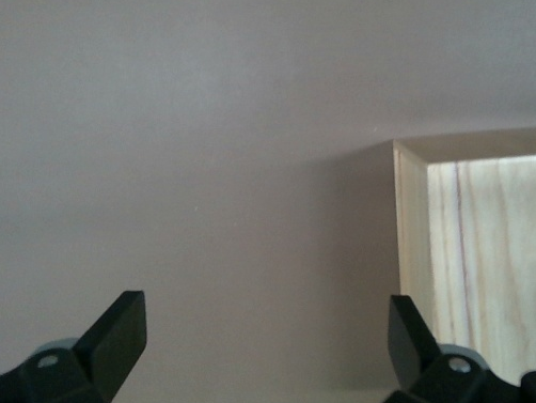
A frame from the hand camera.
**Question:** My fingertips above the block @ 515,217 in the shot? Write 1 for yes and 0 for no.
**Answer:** 0

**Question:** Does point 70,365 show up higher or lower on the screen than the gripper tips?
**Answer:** lower

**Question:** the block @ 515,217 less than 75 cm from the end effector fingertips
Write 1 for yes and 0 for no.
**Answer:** 1

